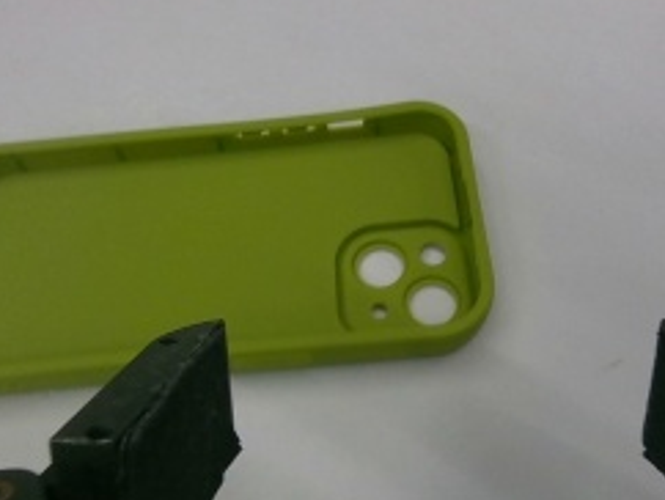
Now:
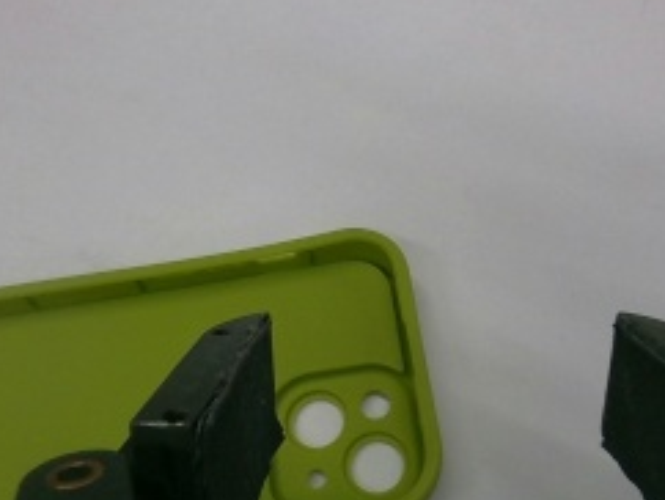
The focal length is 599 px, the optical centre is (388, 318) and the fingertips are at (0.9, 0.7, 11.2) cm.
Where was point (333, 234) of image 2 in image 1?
[400, 105]
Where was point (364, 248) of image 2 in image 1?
[427, 121]
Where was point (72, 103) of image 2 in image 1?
out of view
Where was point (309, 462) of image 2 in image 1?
[372, 297]
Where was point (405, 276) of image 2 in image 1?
[465, 148]
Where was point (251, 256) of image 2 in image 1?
[321, 121]
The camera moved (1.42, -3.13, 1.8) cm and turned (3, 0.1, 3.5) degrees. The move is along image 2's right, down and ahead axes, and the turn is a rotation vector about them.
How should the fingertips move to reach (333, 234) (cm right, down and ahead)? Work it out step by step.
Same point in image 1: (400, 105)
Lens distortion: small
Corrected for the turn = (400, 105) rotated by (-3, -0.1, -3.5) degrees = (387, 139)
Disparity in y = 139 - 234 = -95 px
Pixels from centre = 139 - 318 = -179 px
Depth = (focal length * move down - pixels from centre * move ahead) / disparity = (599 * (-3.13) - (-179) * 1.8) / (-95) = (-1874.87 - (-322.2)) / (-95) = -1552.67 / (-95) = 16.3 cm
Right of the camera = (x - centre x) * depth / focal length = (333 - 388) * 16.3 / 599 = -1.5 cm
Down from the camera = (y - centre y) * depth / focal length = (234 - 318) * 16.3 / 599 = -2.3 cm
Offset = (right, down, depth) - fingertips = (-1.5, -2.3, 16.3) - (0.9, 0.7, 11.2) = (-2.4, -3.0, 5.1) cm
Would closing now pinch that exact spot? no
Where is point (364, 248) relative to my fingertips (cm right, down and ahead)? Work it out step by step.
Same point in image 1: (427, 121)
Lens distortion: small
Corrected for the turn = (427, 121) rotated by (-3, -0.1, -3.5) degrees = (414, 153)
Disparity in y = 153 - 248 = -95 px
Pixels from centre = 153 - 318 = -165 px
Depth = (focal length * move down - pixels from centre * move ahead) / disparity = (599 * (-3.13) - (-165) * 1.8) / (-95) = (-1874.87 - (-297)) / (-95) = -1577.87 / (-95) = 16.6 cm
Right of the camera = (x - centre x) * depth / focal length = (364 - 388) * 16.6 / 599 = -0.7 cm
Down from the camera = (y - centre y) * depth / focal length = (248 - 318) * 16.6 / 599 = -1.9 cm
Offset = (right, down, depth) - fingertips = (-0.7, -1.9, 16.6) - (0.9, 0.7, 11.2) = (-1.6, -2.6, 5.4) cm
Would closing now pinch that exact spot? no
